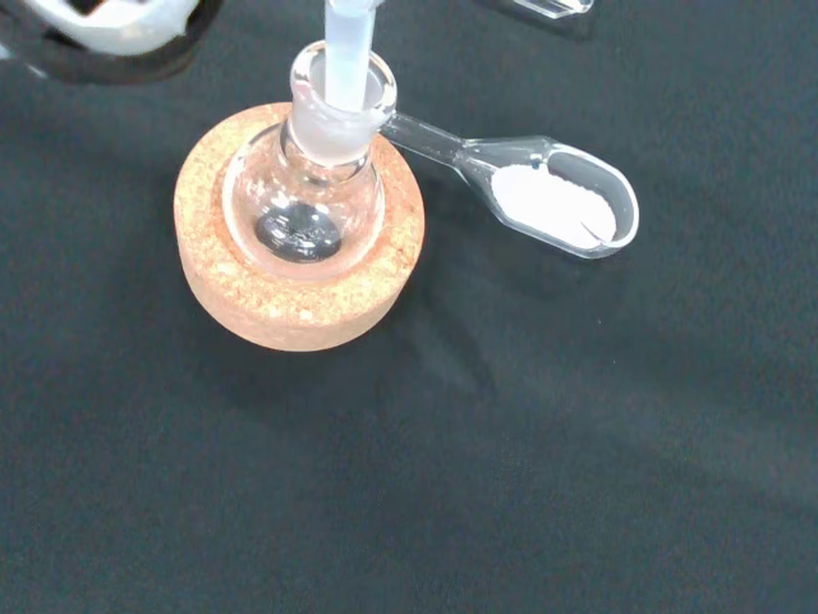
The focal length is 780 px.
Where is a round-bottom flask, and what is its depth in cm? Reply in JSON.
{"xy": [302, 192], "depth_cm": 22.4}
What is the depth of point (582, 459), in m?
0.269
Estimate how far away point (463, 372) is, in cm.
27.0
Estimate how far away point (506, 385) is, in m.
0.272
